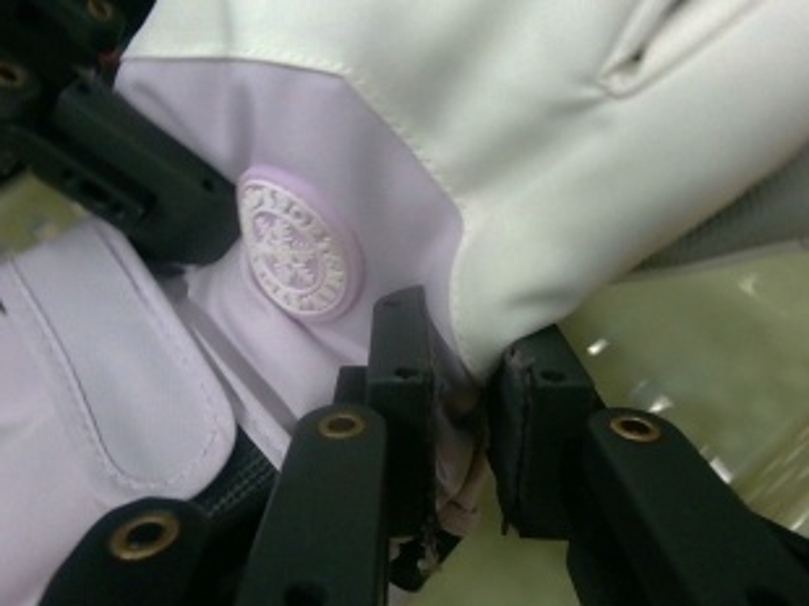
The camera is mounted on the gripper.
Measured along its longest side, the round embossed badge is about 2.6cm.
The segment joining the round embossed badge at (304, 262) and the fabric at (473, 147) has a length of 3.3cm.
